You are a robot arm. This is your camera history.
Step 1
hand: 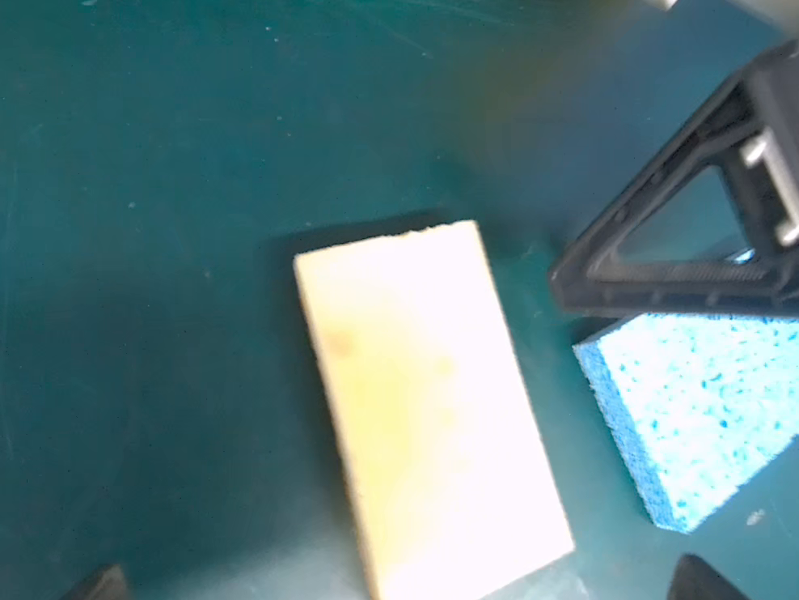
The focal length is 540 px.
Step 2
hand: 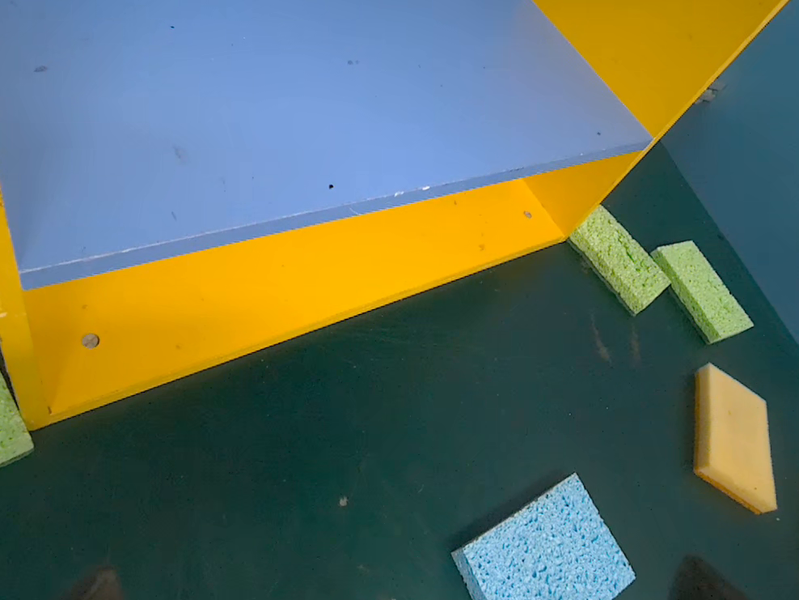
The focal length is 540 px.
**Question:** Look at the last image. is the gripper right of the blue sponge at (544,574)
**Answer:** nope

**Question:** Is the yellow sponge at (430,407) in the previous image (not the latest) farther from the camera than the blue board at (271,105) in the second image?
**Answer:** nope

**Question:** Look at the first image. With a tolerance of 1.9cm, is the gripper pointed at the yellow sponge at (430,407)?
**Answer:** nope

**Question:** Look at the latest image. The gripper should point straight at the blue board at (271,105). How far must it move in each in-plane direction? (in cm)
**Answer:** left 6.6 and up 2.5

